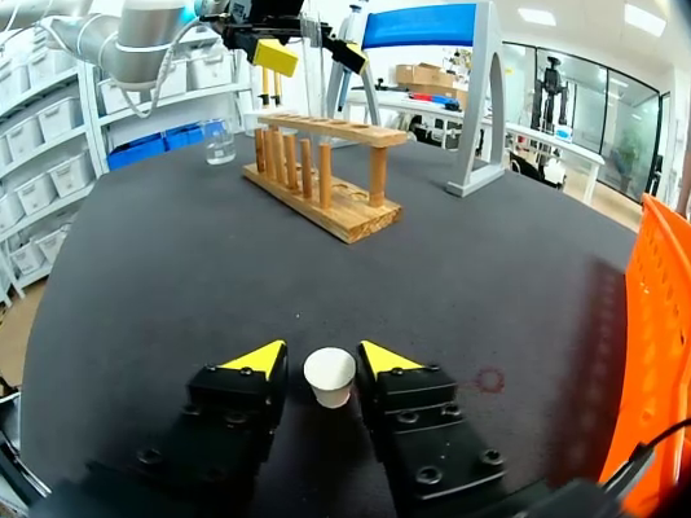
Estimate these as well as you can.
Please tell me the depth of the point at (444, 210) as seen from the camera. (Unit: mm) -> 274
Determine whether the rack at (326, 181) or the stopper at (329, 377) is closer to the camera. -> stopper
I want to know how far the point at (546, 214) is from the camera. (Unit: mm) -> 273
